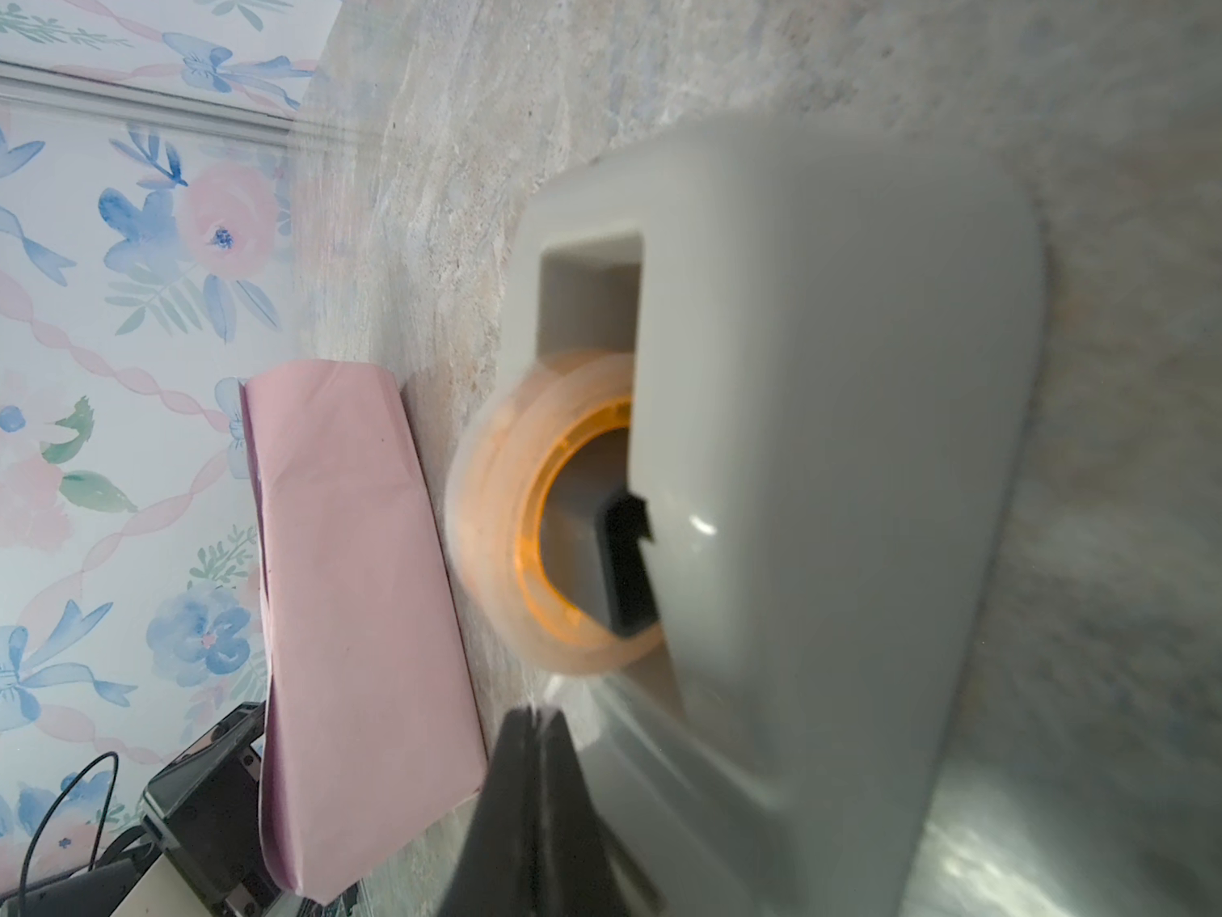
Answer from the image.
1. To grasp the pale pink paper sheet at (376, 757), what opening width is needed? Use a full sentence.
The pale pink paper sheet at (376, 757) is approximately 0.080 meters in width.
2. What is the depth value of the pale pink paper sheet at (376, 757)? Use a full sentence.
The pale pink paper sheet at (376, 757) lies at roughly 0.216 meters from the camera.
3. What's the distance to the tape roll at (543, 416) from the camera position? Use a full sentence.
Relative to the camera, the tape roll at (543, 416) sits at a depth of 0.071 meters.
